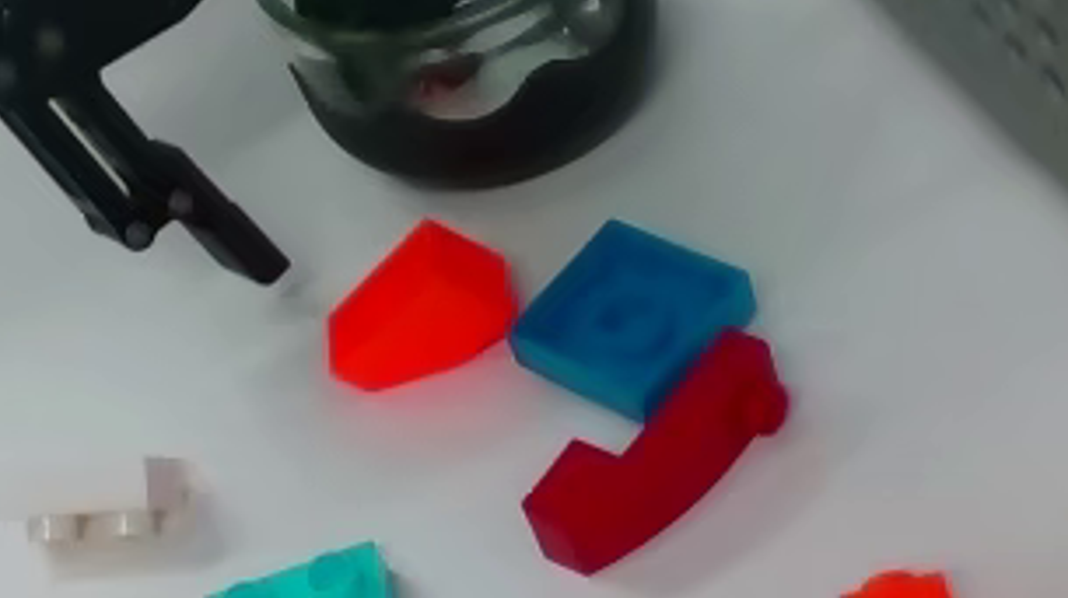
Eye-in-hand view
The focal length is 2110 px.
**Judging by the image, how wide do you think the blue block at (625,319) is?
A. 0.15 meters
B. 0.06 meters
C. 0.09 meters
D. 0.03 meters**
D

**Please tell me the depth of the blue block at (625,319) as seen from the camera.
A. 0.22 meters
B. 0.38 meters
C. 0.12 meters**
B

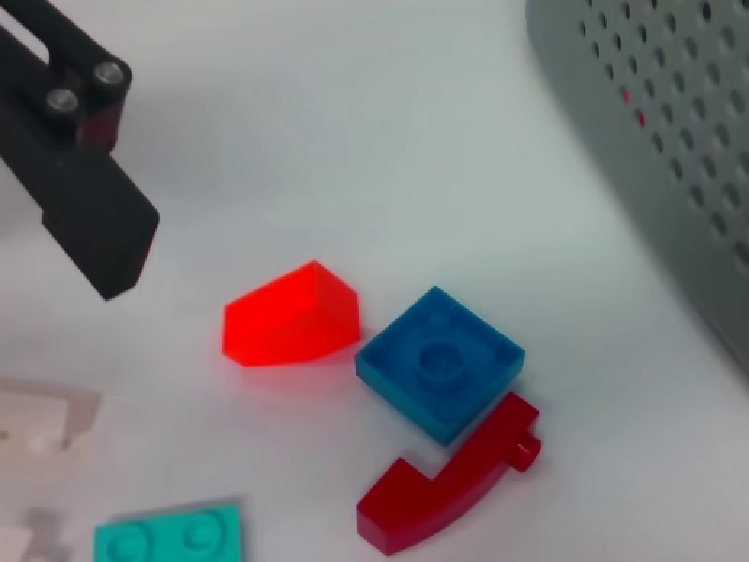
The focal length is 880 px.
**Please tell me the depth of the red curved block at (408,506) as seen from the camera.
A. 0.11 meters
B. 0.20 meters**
B

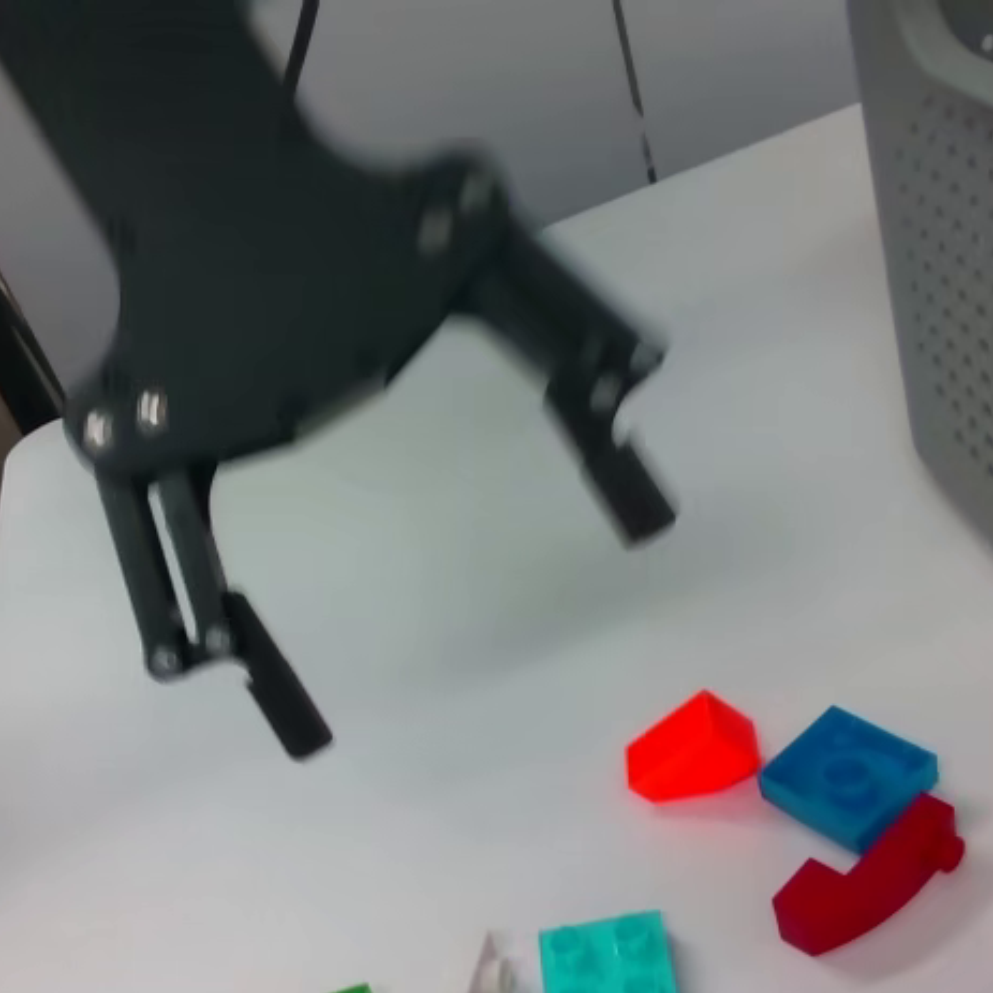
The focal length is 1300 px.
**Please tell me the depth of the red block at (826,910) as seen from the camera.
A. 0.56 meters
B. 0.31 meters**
B

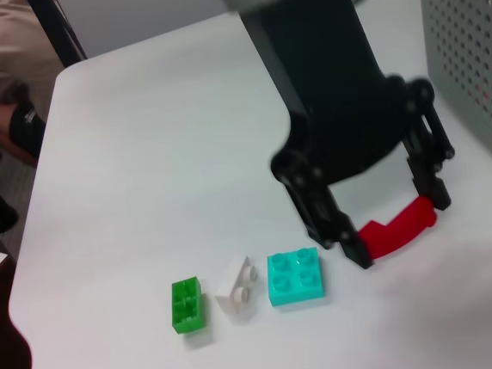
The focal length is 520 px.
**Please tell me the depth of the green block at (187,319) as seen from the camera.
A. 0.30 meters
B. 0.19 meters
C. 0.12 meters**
A

